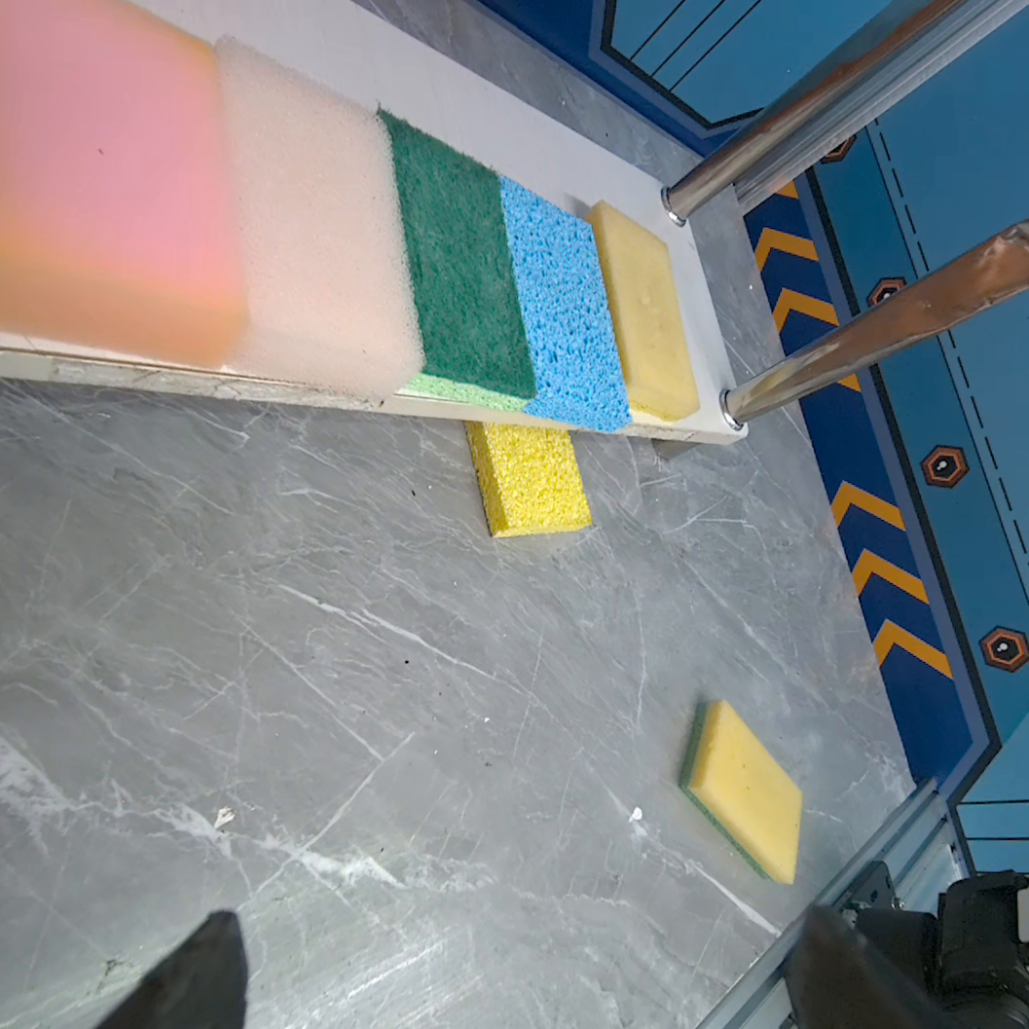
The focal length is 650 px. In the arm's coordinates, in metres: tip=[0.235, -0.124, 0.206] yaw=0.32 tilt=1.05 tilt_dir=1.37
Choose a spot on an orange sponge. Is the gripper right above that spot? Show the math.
Orange sponge: pixel (90, 156)
Where the gripper would land: (152, 898)
Gap right in the image ≈ -0.075 m
Gap up in the image ≈ 0.184 m
Image right, in the arm's axes = (cos(yaw), sin(yaw)) = (cos(0.32), sin(0.32)) = (0.949, 0.315)
Image up, in the arm's axes = (-sin(yaw), cos(yaw)) = (-0.315, 0.949)
Move = gap right × image right + gap up × image up = -0.075 × (0.949, 0.315) + 0.184 × (-0.315, 0.949) = (-0.129, 0.151) m
Goal = tip + move = (0.235, -0.124) + (-0.129, 0.151) = (0.106, 0.027) m
Distance to move = √((-0.129)² + 0.151²) = 0.199 m
Lined up (within 0.02 m)? 0.199 ≥ 0.02, so no
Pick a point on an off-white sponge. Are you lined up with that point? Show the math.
Off-white sponge: pixel (330, 334)
Where the gripper would land: (152, 898)
Gap right in the image ≈ 0.001 m
Gap up in the image ≈ 0.172 m
Image right, in the arm's axes = (cos(yaw), sin(yaw)) = (cos(0.32), sin(0.32)) = (0.949, 0.315)
Image up, in the arm's axes = (-sin(yaw), cos(yaw)) = (-0.315, 0.949)
Move = gap right × image right + gap up × image up = 0.001 × (0.949, 0.315) + 0.172 × (-0.315, 0.949) = (-0.053, 0.164) m
Goal = tip + move = (0.235, -0.124) + (-0.053, 0.164) = (0.182, 0.040) m
Distance to move = √((-0.053)² + 0.164²) = 0.172 m
Lined up (within 0.02 m)? 0.172 ≥ 0.02, so no
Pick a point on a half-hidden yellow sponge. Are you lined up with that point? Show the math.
Half-hidden yellow sponge: pixel (739, 785)
Where the gripper would land: (152, 898)
Gap right in the image ≈ 0.355 m
Gap up in the image ≈ 0.054 m
Image right, in the arm's axes = (cos(yaw), sin(yaw)) = (cos(0.32), sin(0.32)) = (0.949, 0.315)
Image up, in the arm's axes = (-sin(yaw), cos(yaw)) = (-0.315, 0.949)
Move = gap right × image right + gap up × image up = 0.355 × (0.949, 0.315) + 0.054 × (-0.315, 0.949) = (0.320, 0.163) m
Goal = tip + move = (0.235, -0.124) + (0.320, 0.163) = (0.555, 0.039) m
Distance to move = √(0.320² + 0.163²) = 0.359 m
Lined up (within 0.02 m)? 0.359 ≥ 0.02, so no
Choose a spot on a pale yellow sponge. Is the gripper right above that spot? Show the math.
Pale yellow sponge: pixel (636, 257)
Where the gripper would land: (152, 898)
Gap right in the image ≈ 0.188 m
Gap up in the image ≈ 0.334 m
Image right, in the arm's axes = (cos(yaw), sin(yaw)) = (cos(0.32), sin(0.32)) = (0.949, 0.315)
Image up, in the arm's axes = (-sin(yaw), cos(yaw)) = (-0.315, 0.949)
Move = gap right × image right + gap up × image up = 0.188 × (0.949, 0.315) + 0.334 × (-0.315, 0.949) = (0.073, 0.376) m
Goal = tip + move = (0.235, -0.124) + (0.073, 0.376) = (0.308, 0.252) m
Distance to move = √(0.073² + 0.376²) = 0.383 m
Lined up (within 0.02 m)? 0.383 ≥ 0.02, so no
